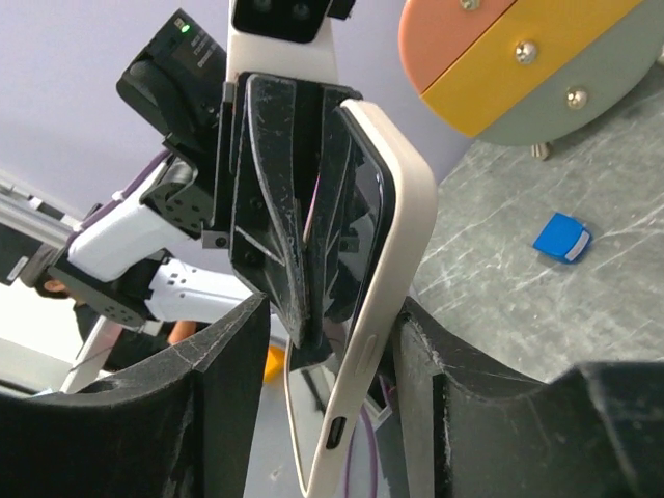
> Does the point at [133, 239] appear deeper in the image than the point at [123, 121]? Yes or no?
no
> How far would I have to move to get from the point at [133, 239] to the point at [201, 461] in a straight line?
395mm
> Camera-to-point at [527, 289] range?
457mm
